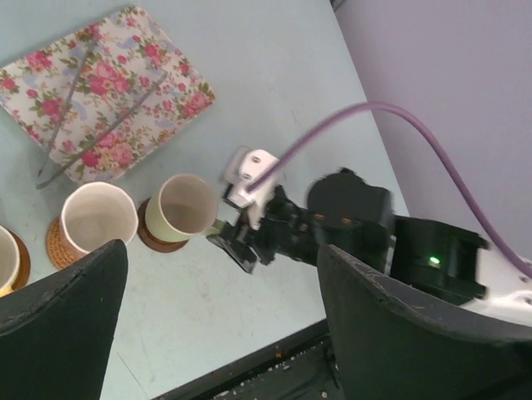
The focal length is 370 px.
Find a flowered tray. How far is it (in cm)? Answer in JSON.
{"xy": [129, 60], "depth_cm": 60.9}
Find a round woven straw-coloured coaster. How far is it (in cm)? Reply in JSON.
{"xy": [58, 254], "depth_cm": 48.6}
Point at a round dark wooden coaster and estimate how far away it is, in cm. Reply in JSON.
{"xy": [159, 246], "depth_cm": 55.1}
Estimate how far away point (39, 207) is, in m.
0.493
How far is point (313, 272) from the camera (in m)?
0.675
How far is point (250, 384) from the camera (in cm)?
56.4
